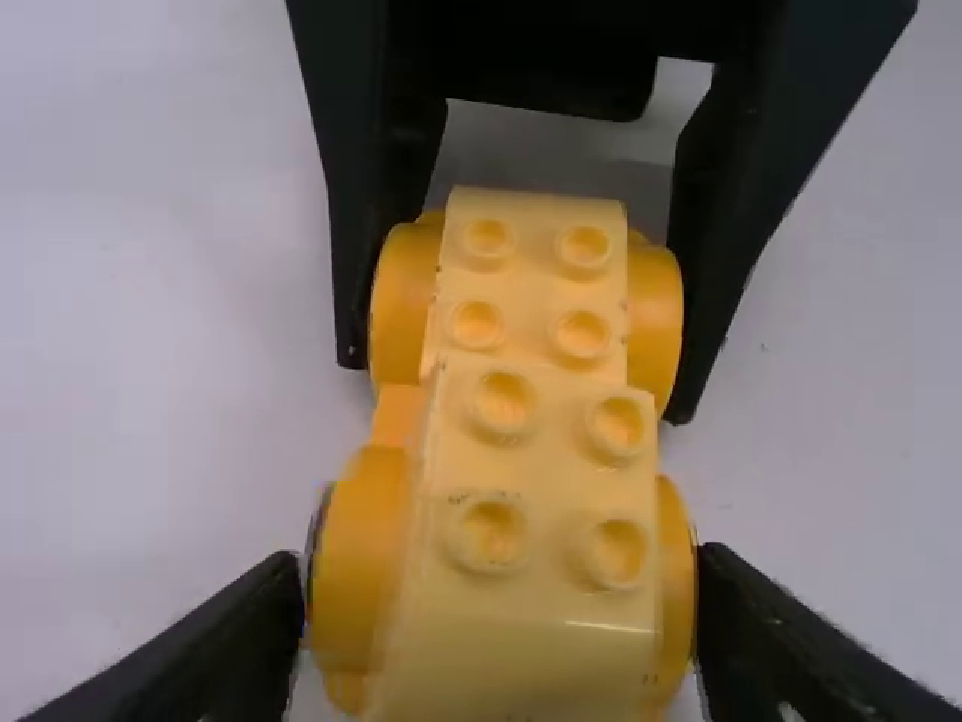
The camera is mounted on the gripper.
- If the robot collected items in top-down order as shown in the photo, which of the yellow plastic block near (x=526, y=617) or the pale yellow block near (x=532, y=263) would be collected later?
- The yellow plastic block.
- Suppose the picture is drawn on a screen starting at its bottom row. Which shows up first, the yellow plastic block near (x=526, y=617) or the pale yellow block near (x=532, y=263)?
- The yellow plastic block.
